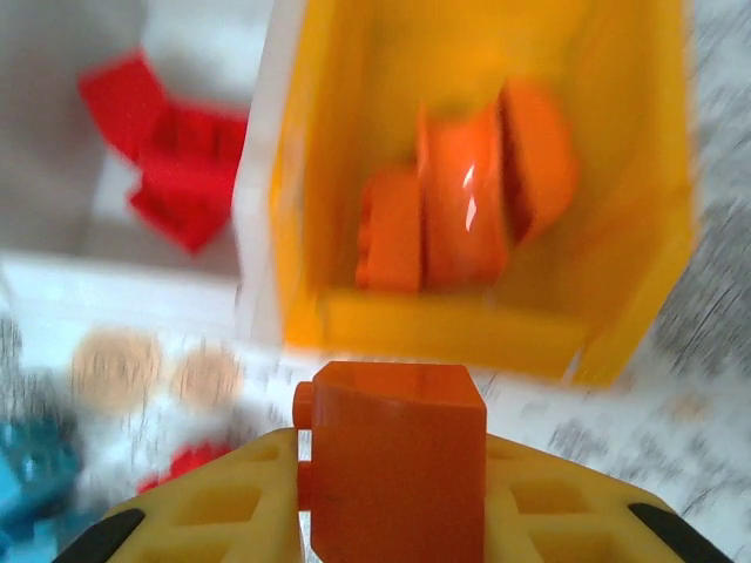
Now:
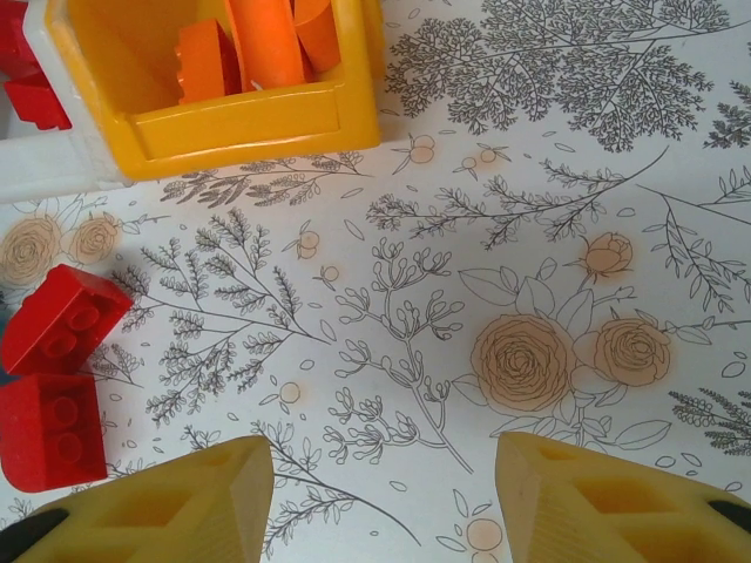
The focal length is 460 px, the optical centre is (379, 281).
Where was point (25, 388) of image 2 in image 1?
out of view
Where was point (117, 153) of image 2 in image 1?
[293, 329]
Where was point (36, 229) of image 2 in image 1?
[129, 339]
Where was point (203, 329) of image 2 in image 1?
hidden
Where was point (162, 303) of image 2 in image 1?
hidden
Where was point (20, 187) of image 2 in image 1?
[144, 322]
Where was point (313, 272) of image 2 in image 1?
hidden
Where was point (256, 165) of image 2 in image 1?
hidden
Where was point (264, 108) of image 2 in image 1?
[491, 329]
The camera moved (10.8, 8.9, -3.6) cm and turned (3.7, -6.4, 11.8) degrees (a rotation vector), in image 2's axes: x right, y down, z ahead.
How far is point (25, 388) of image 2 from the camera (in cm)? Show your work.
Match in image 1: out of view, so can't triangulate
Depth: about 18.8 cm
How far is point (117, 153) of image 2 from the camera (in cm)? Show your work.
Match in image 1: (293, 329)
Lens distortion: small
Without the rotation = (293, 329) rotated by (-3.7, 6.4, -11.8) degrees = (359, 370)
Shift in x = 359 - 117 = 242 px
Pixels from centre = 359 - 379 = -20 px
Depth = (focal length * move right - pixels from centre * move ahead) / shift = (460 * 10.8 - (-20) * (-3.6)) / 242 = (4968 - 72) / 242 = 4896 / 242 = 20.2 cm
